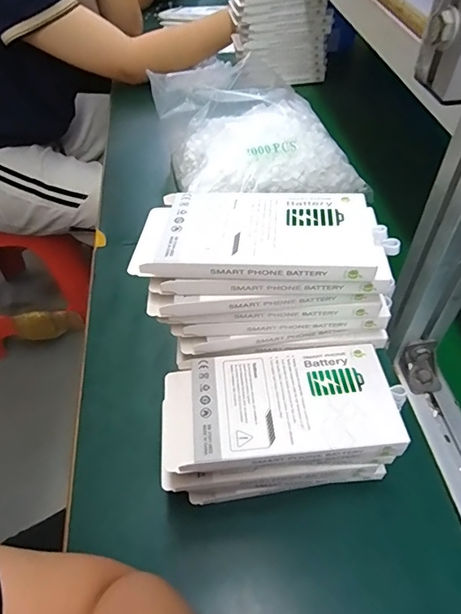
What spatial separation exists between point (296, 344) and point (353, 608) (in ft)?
0.622

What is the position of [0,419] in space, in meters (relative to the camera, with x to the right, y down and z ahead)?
(-0.547, 0.268, 1.034)

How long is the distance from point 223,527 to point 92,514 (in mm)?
102

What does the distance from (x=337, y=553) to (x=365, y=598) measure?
33 millimetres

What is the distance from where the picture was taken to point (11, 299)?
143.9 centimetres

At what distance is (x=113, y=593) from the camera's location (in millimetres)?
228

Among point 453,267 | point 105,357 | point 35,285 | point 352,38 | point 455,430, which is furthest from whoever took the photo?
point 35,285

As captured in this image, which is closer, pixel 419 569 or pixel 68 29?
pixel 419 569

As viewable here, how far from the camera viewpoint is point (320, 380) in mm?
300

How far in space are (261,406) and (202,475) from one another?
0.216 ft

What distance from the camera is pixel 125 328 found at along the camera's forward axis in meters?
0.452

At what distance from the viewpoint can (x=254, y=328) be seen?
305mm

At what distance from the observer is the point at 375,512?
1.097ft

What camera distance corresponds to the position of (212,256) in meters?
0.266

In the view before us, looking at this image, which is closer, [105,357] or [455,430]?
[455,430]

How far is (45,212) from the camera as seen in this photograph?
84.9 cm

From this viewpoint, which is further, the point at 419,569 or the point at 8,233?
the point at 8,233

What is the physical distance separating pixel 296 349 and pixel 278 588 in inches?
7.13

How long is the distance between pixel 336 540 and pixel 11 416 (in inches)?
36.26

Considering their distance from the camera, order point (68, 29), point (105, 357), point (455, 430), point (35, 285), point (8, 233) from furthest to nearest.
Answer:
1. point (35, 285)
2. point (8, 233)
3. point (68, 29)
4. point (105, 357)
5. point (455, 430)

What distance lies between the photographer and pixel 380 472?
0.324 meters

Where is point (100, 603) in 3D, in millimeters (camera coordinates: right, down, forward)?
(-66, 150, 221)

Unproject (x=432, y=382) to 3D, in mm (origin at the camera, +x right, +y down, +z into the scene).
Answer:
(184, 69, 397)
